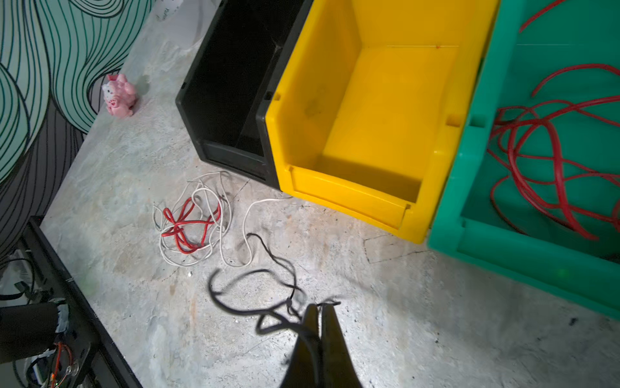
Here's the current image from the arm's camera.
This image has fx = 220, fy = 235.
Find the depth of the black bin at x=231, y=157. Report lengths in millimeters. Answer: 220 millimeters
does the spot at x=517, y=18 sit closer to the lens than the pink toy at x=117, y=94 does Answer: yep
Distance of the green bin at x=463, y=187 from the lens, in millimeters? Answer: 107 millimeters
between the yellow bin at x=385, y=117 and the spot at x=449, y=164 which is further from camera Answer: the yellow bin at x=385, y=117
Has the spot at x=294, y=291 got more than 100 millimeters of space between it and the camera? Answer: yep
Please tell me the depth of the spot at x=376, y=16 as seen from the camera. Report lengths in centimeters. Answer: 19.5 centimeters
